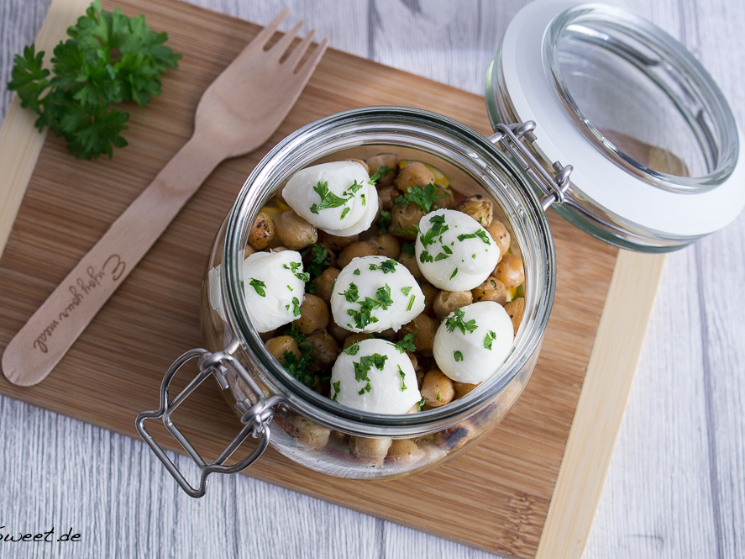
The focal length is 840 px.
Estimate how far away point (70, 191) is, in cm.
31.7
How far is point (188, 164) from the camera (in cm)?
31.6
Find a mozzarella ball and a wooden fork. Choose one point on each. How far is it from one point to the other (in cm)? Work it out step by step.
Mozzarella ball: pixel (333, 197), depth ≈ 24.7 cm
Wooden fork: pixel (168, 193), depth ≈ 31.4 cm
Gap across the image ≈ 6.2 cm
Depth gap = 31.4 − 24.7 = 6.7 cm
Total distance = √(gap across the image² + depth gap²) = √(6.2² + 6.7²) = 9.1 cm
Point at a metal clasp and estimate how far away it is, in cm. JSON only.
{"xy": [244, 404], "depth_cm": 24.9}
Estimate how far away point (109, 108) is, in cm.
32.5
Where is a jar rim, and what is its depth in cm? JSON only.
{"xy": [435, 145], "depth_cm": 27.2}
